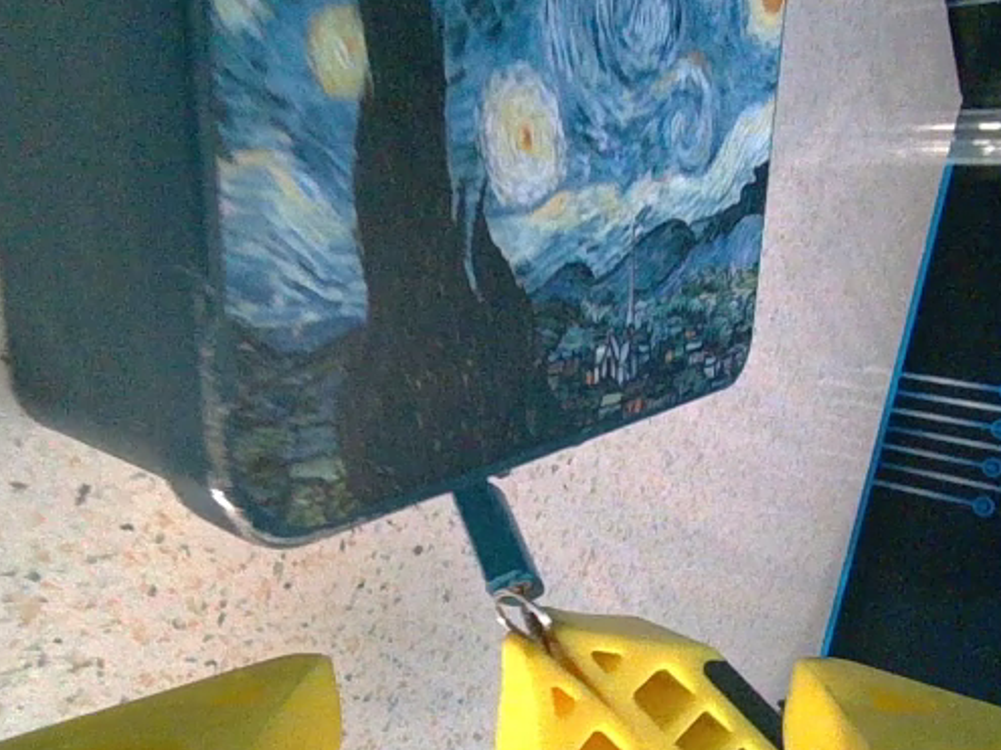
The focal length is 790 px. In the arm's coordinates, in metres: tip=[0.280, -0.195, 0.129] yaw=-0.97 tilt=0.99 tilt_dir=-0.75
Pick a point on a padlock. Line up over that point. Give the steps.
Padlock: pixel (490, 530)
Going straight down, the gripper lands at: (77, 481)
Offset right in the picture ≈ 0.051 m
Offset up in the picture ≈ -0.013 m
Picture right, in the arm's axes = (cos(yaw), sin(yaw)) = (cos(-0.97), sin(-0.97)) = (0.565, -0.825)
Picture up, in the arm's axes = (-sin(yaw), cos(yaw)) = (0.825, 0.565)
Move = offset right × picture right + offset up × picture up = 0.051 × (0.565, -0.825) + (-0.013) × (0.825, 0.565) = (0.018, -0.049) m
Target = tip + move = (0.280, -0.195) + (0.018, -0.049) = (0.298, -0.244) m
Length of the move = √(0.018² + (-0.049)²) = 0.052 m
Lined up before the move (within 0.02 m)? 0.052 ≥ 0.02, so no
